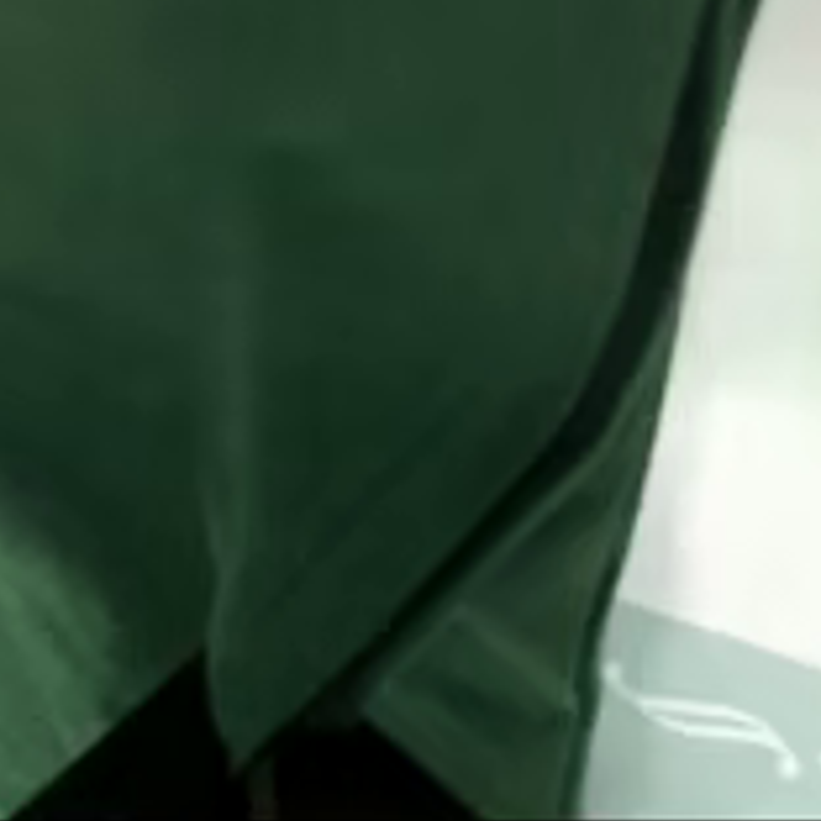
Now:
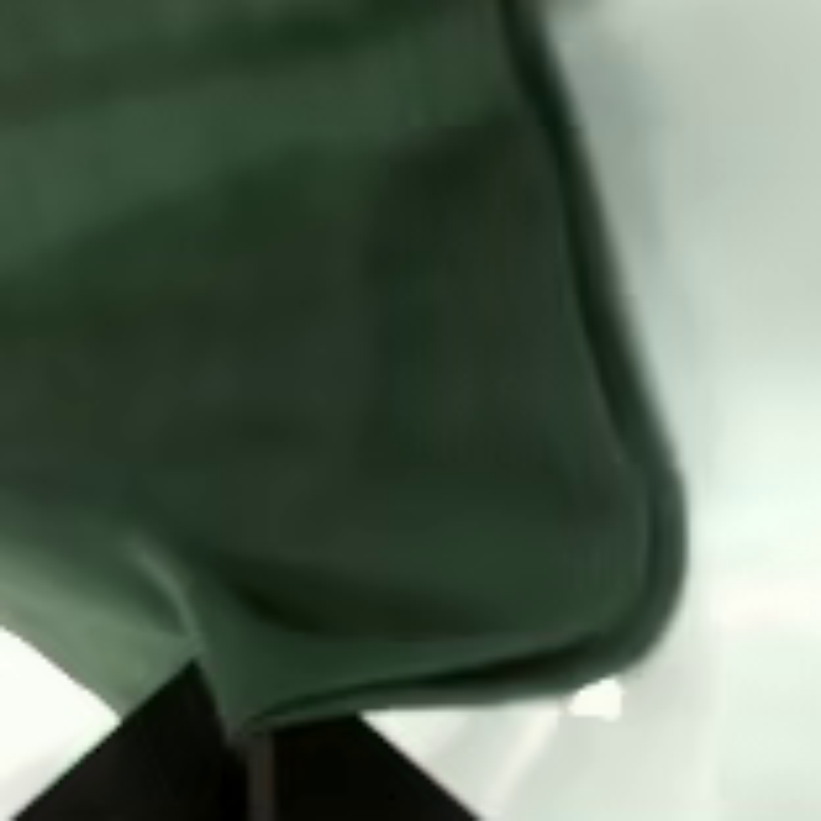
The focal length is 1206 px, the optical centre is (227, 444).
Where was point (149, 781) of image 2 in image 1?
on the gripper
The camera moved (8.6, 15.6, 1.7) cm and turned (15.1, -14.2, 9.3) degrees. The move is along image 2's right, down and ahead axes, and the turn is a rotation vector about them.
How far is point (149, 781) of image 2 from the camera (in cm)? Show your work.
In image 1: it moves with the camera, so can't triangulate
Estimated depth ≈ 13.9 cm
